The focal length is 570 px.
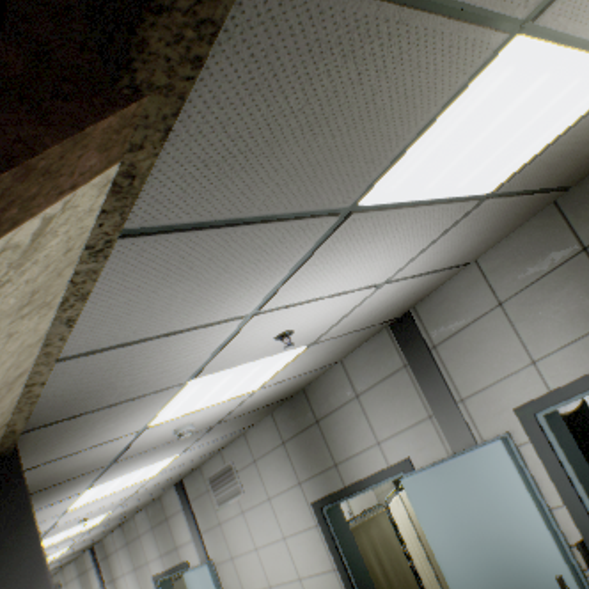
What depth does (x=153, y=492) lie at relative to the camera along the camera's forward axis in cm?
931

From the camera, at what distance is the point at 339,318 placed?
13.3 ft

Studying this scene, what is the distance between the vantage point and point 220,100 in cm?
140

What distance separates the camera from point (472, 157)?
7.64ft

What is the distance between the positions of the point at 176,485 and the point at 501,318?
7058 mm

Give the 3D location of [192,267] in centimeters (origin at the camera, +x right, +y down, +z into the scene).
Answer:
(-37, -12, 225)

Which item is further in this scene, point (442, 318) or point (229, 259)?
point (442, 318)

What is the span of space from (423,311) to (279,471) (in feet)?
10.9

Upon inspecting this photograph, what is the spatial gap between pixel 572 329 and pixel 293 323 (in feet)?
6.22

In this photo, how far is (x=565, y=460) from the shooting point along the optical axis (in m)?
3.93

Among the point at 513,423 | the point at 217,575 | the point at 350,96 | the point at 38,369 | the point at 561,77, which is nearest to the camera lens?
the point at 350,96

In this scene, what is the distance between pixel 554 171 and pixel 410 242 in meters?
0.92

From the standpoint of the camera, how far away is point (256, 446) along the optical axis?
751 centimetres

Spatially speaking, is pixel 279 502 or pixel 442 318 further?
pixel 279 502

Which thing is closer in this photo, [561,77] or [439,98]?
[439,98]

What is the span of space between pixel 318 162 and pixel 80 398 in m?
2.03

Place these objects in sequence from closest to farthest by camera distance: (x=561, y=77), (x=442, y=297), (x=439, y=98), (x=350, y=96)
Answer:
(x=350, y=96), (x=439, y=98), (x=561, y=77), (x=442, y=297)

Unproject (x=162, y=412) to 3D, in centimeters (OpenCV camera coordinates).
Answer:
(-90, 82, 441)

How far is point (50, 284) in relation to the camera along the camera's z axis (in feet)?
5.41

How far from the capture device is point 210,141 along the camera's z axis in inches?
60.6

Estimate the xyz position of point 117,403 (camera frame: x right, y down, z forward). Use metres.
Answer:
(-1.01, 0.63, 3.68)

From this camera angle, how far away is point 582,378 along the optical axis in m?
3.67

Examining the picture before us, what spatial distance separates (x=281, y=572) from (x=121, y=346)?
5776mm
